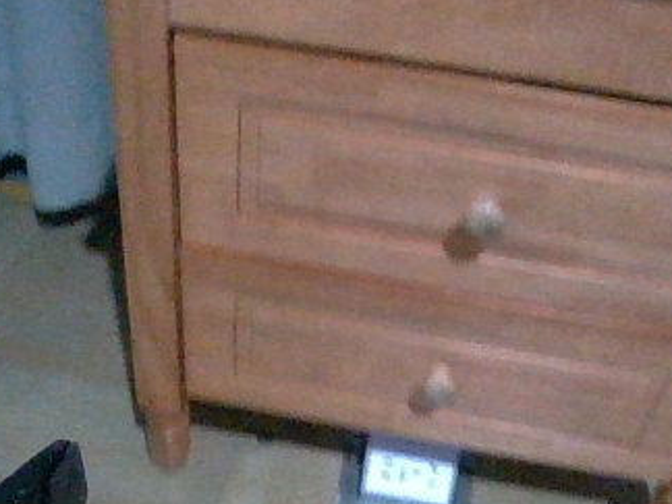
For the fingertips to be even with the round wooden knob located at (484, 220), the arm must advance 354 millimetres.
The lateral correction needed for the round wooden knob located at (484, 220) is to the right.
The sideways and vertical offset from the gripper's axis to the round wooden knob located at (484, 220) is 75 millimetres to the right and 125 millimetres down.
